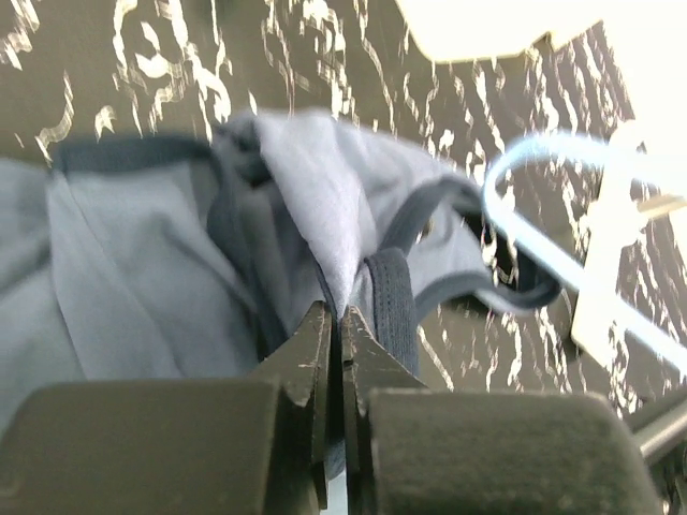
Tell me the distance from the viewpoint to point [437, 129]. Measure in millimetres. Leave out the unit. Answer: 375
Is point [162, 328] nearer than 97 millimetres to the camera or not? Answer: No.
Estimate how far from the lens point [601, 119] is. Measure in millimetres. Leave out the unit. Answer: 578
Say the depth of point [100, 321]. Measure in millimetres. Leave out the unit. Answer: 160
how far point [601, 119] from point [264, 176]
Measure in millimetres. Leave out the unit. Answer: 576
